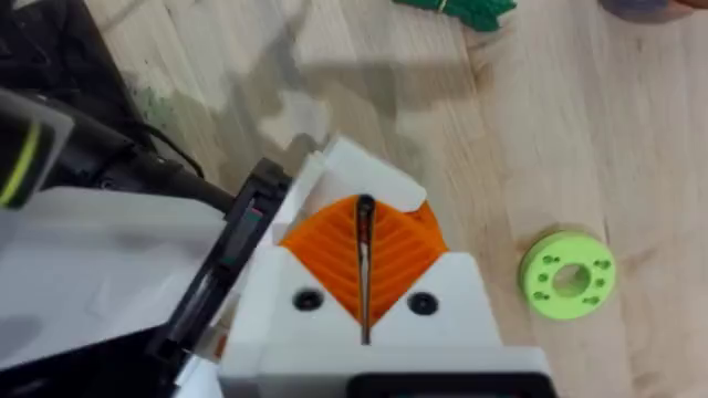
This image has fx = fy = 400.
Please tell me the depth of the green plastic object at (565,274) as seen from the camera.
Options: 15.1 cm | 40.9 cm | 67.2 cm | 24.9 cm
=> 40.9 cm
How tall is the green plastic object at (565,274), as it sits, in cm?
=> 2.1 cm
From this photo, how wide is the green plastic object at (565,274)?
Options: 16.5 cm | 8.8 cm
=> 8.8 cm
